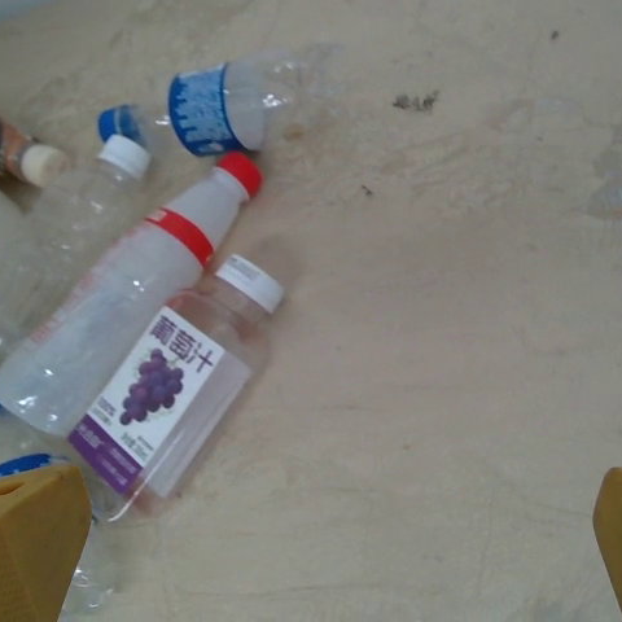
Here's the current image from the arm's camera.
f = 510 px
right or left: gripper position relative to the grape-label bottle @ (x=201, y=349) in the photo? right
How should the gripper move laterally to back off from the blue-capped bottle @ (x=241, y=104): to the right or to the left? right
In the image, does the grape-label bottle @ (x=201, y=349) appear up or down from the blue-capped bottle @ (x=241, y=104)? down
